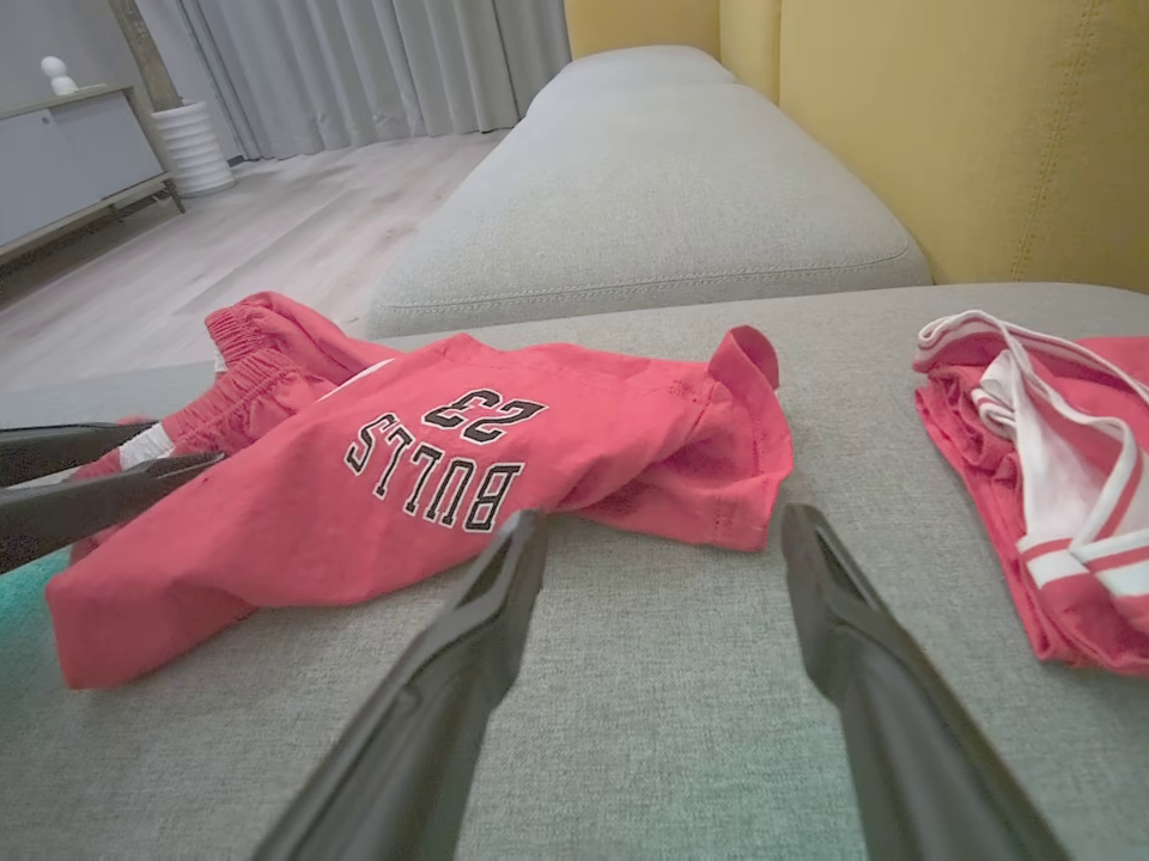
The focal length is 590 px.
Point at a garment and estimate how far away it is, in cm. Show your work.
Location: (470, 432)
Edges: (94, 548), (778, 404)
Apparent span = √((778 - 94)² + (548 - 404)²) = 699 px
Physical span ≈ 22.8 cm
Distance = focal length · physical span / apparent span = 590 · 22.8 / 699 = 19.2 cm
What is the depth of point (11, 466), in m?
0.219
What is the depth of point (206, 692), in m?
0.181
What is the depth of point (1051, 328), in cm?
33.0
